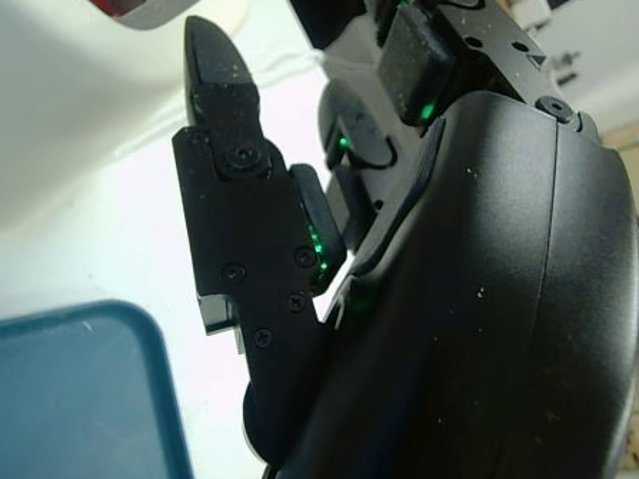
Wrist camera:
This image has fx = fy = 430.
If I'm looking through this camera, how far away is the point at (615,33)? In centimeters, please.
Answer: 266.2cm
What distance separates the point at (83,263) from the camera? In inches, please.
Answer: 10.5in
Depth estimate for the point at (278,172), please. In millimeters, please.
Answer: 82mm
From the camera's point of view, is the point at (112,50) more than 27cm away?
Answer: no
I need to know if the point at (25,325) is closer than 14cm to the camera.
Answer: no
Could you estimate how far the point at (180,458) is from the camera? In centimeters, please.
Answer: 27.3cm
